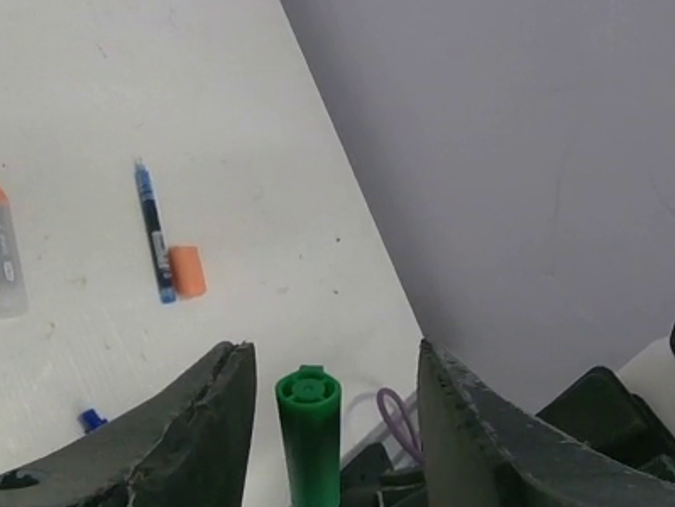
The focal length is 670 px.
<question>How much distance lies between the surface at 317,5 and the surface at 257,85, point to point? Answer in mm. Leave out the unit.</question>
<answer>178</answer>
<question>Give me the depth of the surface at 148,188. Answer in mm. Leave out the unit.</question>
<answer>539</answer>
<question>How far would I have to move to get from the surface at 148,188 to the surface at 479,63 in a straight line? Answer in mm. Leave out the unit.</question>
<answer>395</answer>
